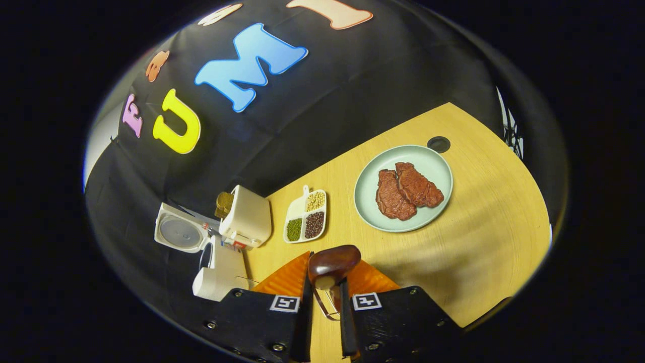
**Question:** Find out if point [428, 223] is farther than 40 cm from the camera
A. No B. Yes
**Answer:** A

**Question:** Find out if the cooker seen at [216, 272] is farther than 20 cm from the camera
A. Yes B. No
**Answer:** A

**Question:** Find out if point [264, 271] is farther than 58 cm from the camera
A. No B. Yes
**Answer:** A

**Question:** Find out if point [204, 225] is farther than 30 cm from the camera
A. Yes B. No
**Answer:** A

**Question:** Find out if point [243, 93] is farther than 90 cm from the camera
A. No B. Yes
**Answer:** A

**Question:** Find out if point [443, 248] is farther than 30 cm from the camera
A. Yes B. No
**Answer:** B

